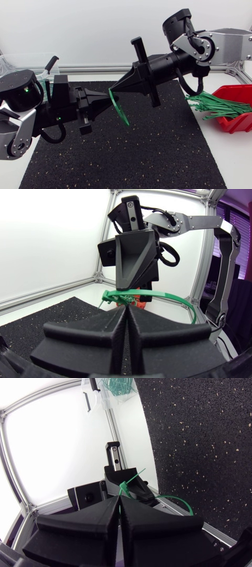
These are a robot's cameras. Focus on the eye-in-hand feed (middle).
[request] Figure out the depth difference between the point at (109, 227) and the closer point at (67, 215)
[reply] Roughly 32.7 cm.
[request] How far is the point at (188, 262) from me, looking through this camera?
[reply] 70.1 cm from the camera.
[request] Distance of the point at (226, 270) from camera < 10 cm? Answer yes or no.
[reply] no
[request] how far past the point at (223, 256) is the point at (36, 307), depth-wise
[reply] 8.8 cm more distance.
